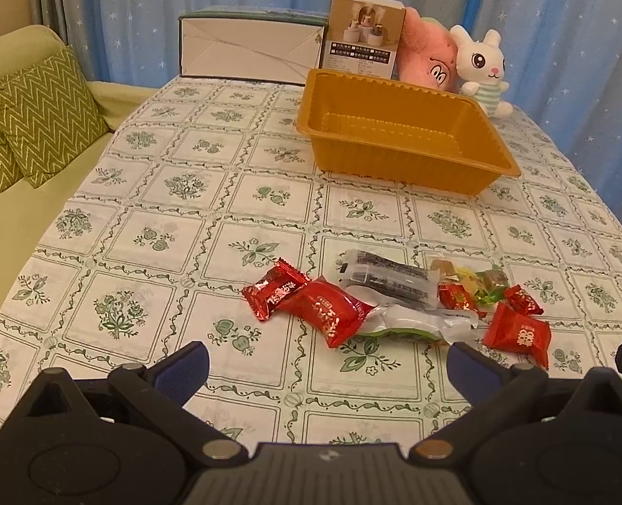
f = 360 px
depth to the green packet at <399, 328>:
10.5 in
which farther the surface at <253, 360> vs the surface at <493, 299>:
The surface at <493, 299>
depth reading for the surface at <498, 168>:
14.9 in
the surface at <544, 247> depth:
15.3 in
